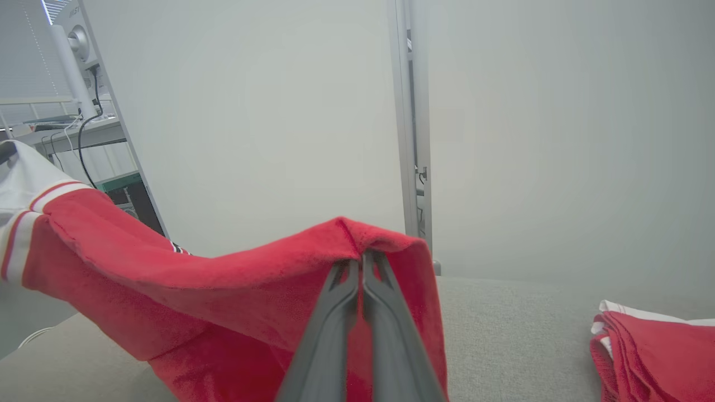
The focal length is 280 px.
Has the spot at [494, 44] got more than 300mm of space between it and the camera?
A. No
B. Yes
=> B
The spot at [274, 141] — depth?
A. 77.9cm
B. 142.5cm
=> A
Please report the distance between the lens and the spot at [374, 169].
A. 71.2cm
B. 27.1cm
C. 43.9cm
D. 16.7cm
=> A
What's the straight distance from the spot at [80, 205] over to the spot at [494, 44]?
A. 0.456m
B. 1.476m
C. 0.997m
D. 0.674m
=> D
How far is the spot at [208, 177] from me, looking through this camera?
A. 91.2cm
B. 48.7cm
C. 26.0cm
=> A
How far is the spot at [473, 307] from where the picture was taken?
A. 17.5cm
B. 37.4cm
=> B
